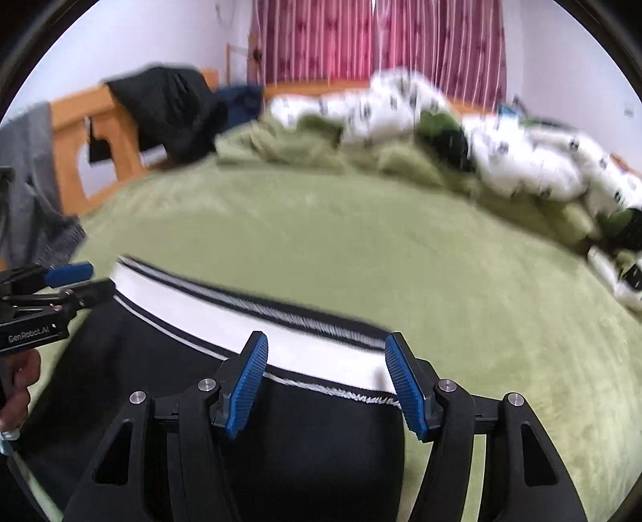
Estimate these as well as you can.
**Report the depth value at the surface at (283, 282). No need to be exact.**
28 cm.

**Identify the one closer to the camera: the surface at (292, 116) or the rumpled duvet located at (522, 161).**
The rumpled duvet located at (522, 161).

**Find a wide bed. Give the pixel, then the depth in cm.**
(361, 249), 34 cm

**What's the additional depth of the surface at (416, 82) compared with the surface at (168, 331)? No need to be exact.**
33 cm.

